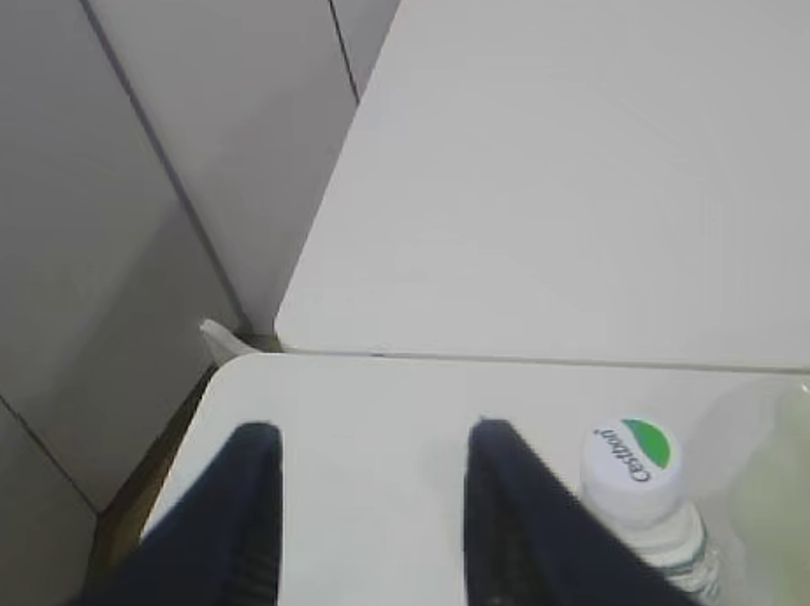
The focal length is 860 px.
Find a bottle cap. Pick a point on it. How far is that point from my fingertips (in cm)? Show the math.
Where the fingertips would meet: pixel (372, 482), depth ≈ 12.0 cm
Bottle cap: pixel (629, 455), depth ≈ 27.7 cm
Forward = object depth − fingertip depth = 27.7 − 12.0 = 15.7 cm
Right of the fingertips ≈ 8.5 cm
Down from the fingertips ≈ 3.2 cm
Total distance = √(forward² + right² + down²) = √(15.7² + 8.5² + 3.2²) = 18.1 cm
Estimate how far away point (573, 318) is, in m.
0.56
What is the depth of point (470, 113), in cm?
75.0
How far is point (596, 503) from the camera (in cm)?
28.4
